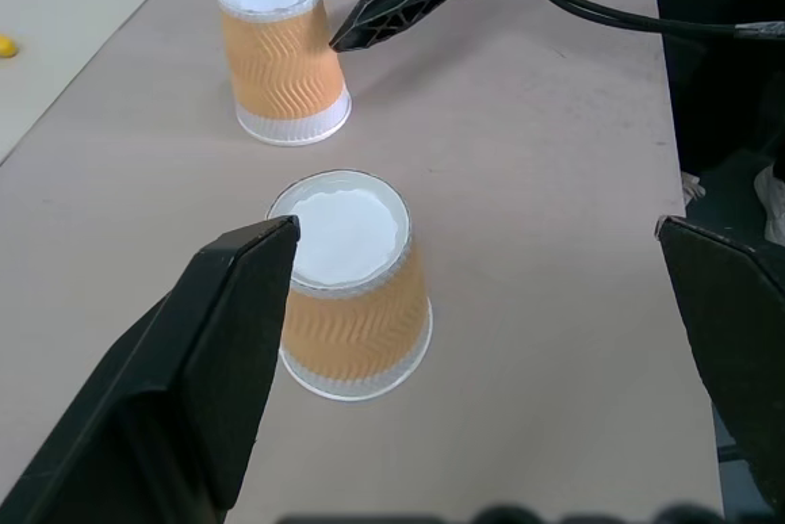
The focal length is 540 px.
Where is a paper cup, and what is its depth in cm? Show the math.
Location: (291, 98)
Edge pixels: (229, 62), (328, 45)
Size in pixels = √((328 - 229)² + (62 - 45)²) = 100 px
Actual size ≈ 5.5 cm
Depth = focal length × actual size / size in pixels = 540 × 5.5 / 100 = 29.7 cm
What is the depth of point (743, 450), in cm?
7.6
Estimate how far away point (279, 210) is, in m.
0.191
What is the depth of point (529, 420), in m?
0.228
